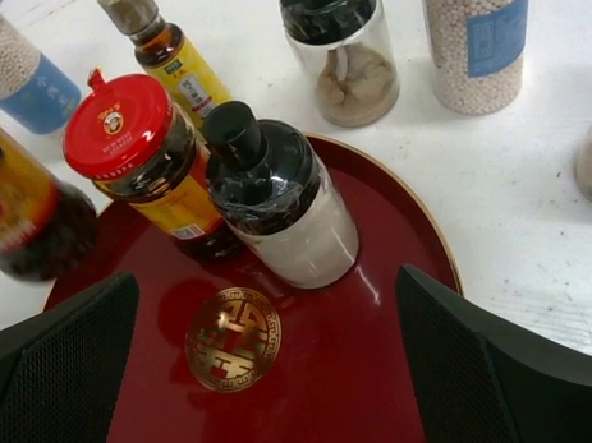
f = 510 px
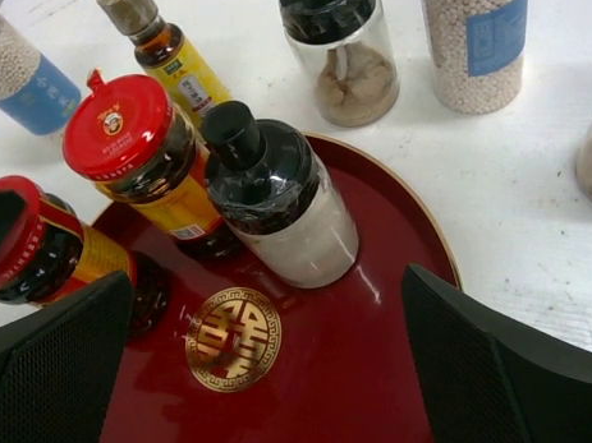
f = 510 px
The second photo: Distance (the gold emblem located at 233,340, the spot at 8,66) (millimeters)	274
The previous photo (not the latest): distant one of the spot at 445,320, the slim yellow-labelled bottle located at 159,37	slim yellow-labelled bottle located at 159,37
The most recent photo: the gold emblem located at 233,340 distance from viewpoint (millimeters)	335
